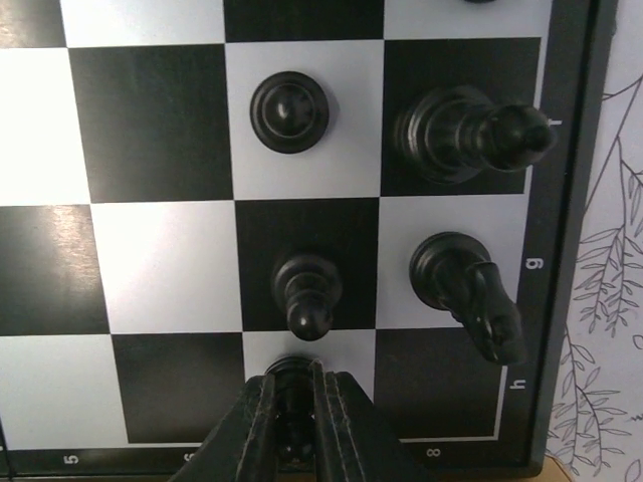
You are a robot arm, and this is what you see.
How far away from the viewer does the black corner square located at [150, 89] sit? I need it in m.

Roughly 0.087 m.

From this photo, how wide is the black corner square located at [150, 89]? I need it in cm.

Roughly 3.1 cm.

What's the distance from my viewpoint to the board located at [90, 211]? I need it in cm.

Roughly 9.4 cm.

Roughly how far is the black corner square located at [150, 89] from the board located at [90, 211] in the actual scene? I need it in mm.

Roughly 29 mm.

